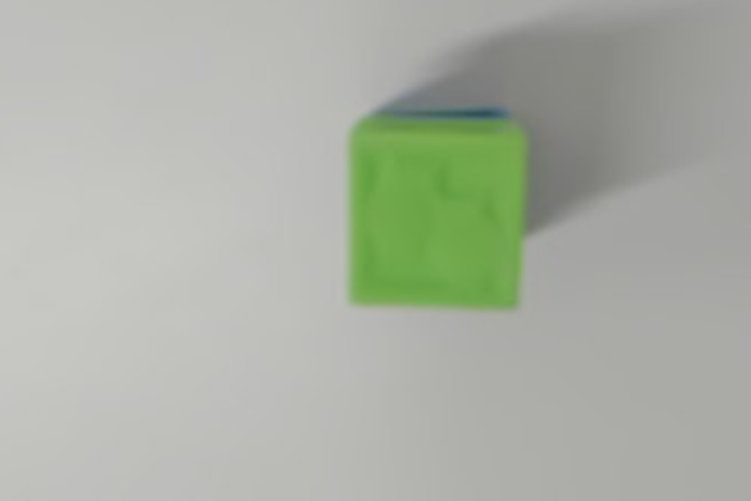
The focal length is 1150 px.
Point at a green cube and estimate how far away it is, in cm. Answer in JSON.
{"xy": [440, 178], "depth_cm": 35.2}
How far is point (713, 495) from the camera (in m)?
0.491
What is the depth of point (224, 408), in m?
0.482
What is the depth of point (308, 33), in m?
0.438
